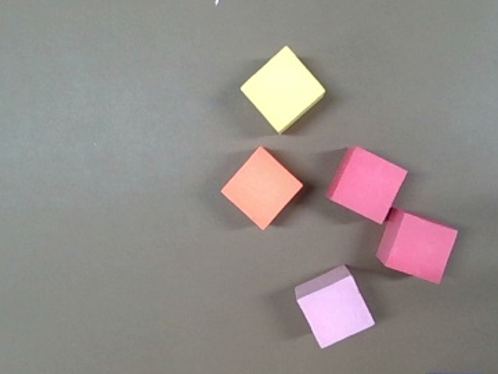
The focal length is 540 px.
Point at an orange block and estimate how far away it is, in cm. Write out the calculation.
Position in the image: (260, 189)
Edge pixels: (242, 209), (282, 165)
Span in the image = sqrt((282 - 242)^2 + (209 - 165)^2) = 59 px
Actual span ≈ 6.1 cm
Distance = focal length * actual span / span in the image = 540 * 6.1 / 59 = 55.8 cm
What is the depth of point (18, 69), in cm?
59.0
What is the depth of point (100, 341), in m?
0.630
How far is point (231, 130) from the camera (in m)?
0.600
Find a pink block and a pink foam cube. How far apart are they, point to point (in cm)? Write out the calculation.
Pink block: at (365, 186), depth ≈ 54.8 cm
Pink foam cube: at (418, 244), depth ≈ 55.6 cm
Gap in the image plane ≈ 8.2 cm
Depth gap = 55.6 - 54.8 = 0.8 cm
Straight-line distance = sqrt(gap in the image plane^2 + depth gap^2) = sqrt(8.2^2 + 0.8^2) = 8.2 cm
